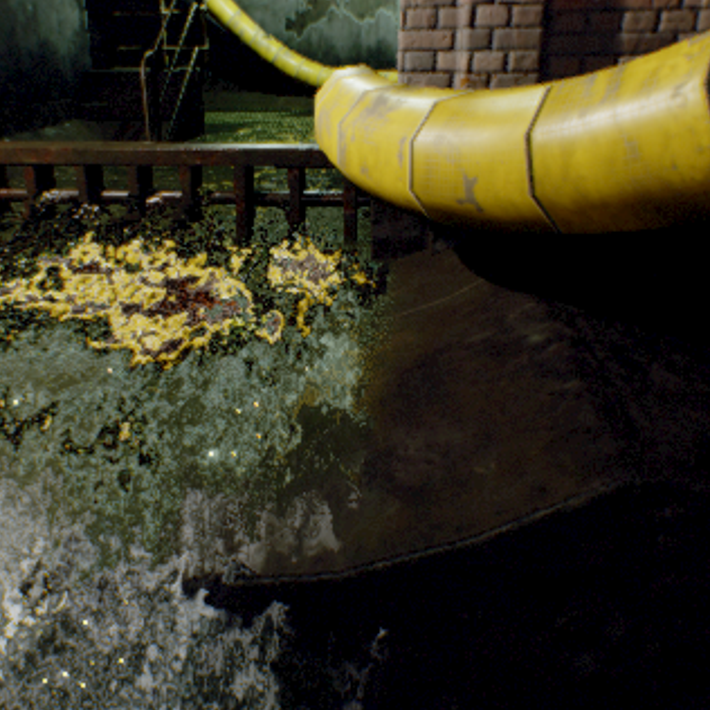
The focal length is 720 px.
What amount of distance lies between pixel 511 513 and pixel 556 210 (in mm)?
777

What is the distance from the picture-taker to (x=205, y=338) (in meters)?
2.93

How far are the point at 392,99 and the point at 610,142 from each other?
953 mm

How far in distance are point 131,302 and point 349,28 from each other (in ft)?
31.7

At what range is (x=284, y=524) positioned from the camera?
1.74m

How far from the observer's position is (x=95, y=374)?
2.95 m

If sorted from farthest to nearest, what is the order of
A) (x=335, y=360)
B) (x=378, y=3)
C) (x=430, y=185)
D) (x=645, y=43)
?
(x=378, y=3) > (x=645, y=43) > (x=335, y=360) > (x=430, y=185)

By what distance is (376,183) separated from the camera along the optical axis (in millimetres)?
2374

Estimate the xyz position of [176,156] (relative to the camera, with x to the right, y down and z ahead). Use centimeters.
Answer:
(-97, -108, 378)

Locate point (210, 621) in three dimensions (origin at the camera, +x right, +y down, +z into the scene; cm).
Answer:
(-32, 58, 162)

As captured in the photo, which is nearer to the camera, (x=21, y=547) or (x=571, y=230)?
(x=571, y=230)

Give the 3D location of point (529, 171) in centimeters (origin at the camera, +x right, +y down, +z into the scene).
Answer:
(43, -46, 180)

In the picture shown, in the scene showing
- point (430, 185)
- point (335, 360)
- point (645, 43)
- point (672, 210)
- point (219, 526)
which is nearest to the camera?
point (672, 210)

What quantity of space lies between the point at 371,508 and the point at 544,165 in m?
0.93

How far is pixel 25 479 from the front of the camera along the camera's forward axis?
249cm

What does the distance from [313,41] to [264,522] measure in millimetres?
11935

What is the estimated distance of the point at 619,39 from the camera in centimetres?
318

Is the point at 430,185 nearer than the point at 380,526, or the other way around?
the point at 380,526

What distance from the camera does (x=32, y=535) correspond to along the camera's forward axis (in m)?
2.30

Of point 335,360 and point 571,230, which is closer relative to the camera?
point 571,230

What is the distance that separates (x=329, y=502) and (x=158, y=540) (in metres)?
0.42

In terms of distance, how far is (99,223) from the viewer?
4077mm

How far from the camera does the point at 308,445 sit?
206 centimetres
